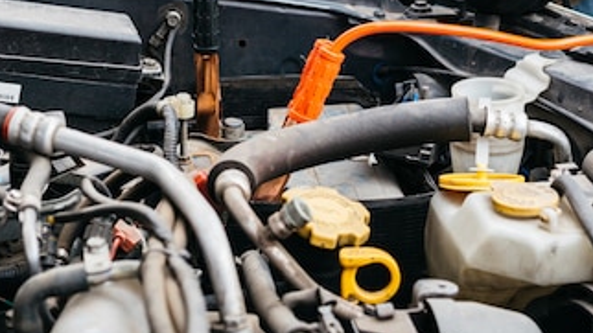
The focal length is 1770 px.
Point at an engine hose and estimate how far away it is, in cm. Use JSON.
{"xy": [345, 138], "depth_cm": 127.6}
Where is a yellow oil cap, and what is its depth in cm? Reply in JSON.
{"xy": [332, 218], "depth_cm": 124.5}
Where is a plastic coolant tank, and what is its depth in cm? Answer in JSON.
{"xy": [507, 241], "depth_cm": 121.2}
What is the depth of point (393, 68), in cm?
153.4
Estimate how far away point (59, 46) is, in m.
1.441
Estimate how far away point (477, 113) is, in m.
1.296
